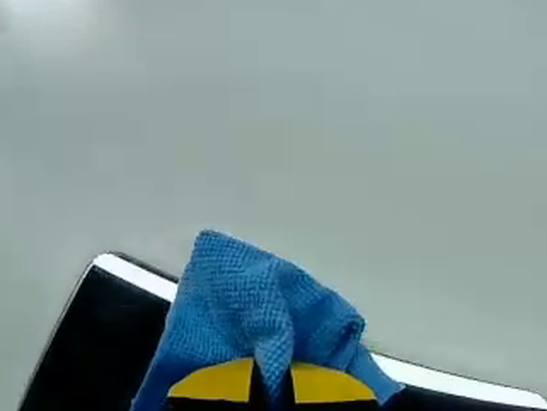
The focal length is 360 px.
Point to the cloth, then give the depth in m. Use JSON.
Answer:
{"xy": [258, 319], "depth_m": 0.109}

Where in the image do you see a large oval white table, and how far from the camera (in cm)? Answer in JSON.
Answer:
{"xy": [334, 77], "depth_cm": 21.7}

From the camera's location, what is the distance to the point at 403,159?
183 mm

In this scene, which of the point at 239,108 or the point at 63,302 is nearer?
the point at 63,302

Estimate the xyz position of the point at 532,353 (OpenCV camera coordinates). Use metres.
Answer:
(0.123, 0.069, 0.126)

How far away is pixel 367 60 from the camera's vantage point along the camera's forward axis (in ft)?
0.739

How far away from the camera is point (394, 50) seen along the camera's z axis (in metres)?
0.231

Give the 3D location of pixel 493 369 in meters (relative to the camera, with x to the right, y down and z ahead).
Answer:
(0.098, 0.072, 0.125)

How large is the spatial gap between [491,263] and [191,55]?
232 mm

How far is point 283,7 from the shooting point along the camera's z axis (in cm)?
26.7

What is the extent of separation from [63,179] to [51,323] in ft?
0.290

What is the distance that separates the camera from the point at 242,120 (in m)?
0.203

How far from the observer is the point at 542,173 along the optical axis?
0.570 ft

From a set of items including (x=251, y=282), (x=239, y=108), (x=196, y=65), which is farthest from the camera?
(x=196, y=65)

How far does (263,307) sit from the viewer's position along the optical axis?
110 mm

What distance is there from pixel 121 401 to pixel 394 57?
0.259m

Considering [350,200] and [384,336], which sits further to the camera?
[350,200]

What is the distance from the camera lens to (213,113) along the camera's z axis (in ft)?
0.681

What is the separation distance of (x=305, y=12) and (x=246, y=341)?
253 millimetres
